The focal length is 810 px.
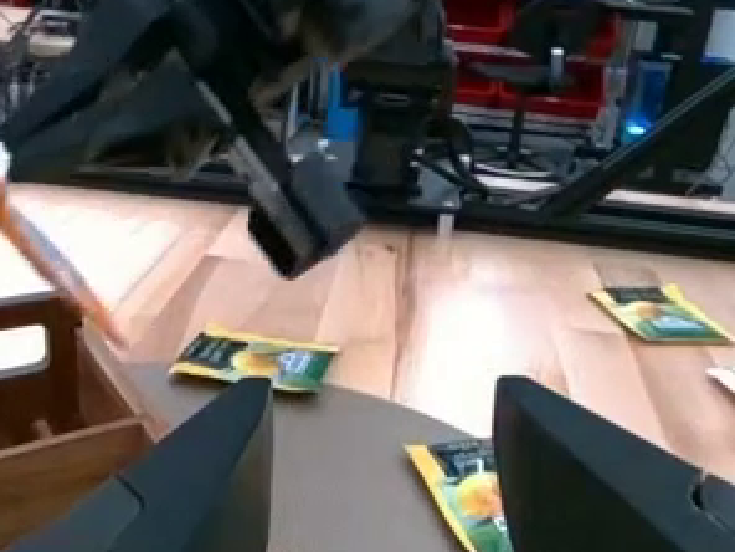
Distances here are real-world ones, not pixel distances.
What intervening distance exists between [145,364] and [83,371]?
0.086m

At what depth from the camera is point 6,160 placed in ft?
0.826

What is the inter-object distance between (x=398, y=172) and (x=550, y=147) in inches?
124.91

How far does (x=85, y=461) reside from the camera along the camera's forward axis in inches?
10.35

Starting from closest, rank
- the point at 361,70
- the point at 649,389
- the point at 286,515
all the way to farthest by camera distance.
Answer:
1. the point at 286,515
2. the point at 649,389
3. the point at 361,70

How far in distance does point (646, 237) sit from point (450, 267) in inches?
7.05

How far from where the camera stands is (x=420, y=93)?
2.085 feet

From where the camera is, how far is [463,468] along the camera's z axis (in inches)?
13.55

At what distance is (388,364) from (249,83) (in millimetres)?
197

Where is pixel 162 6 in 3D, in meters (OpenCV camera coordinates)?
(-0.072, -0.094, 0.276)

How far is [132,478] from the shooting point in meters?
0.074

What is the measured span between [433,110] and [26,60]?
1.510 metres

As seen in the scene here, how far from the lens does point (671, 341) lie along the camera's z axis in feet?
1.626

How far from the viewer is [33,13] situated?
6.639 feet

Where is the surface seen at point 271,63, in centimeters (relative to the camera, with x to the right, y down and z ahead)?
(-3.4, -7.5, 28.2)

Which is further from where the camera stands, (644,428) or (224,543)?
(644,428)

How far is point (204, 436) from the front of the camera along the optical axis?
8.5cm

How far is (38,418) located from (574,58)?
11.724 ft

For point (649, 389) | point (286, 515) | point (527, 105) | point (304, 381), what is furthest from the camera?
point (527, 105)

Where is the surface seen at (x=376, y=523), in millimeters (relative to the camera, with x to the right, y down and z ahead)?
(3, 96, 312)

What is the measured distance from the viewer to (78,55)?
0.272 metres

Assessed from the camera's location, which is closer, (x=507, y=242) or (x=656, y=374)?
(x=656, y=374)

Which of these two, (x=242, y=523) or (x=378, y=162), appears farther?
(x=378, y=162)
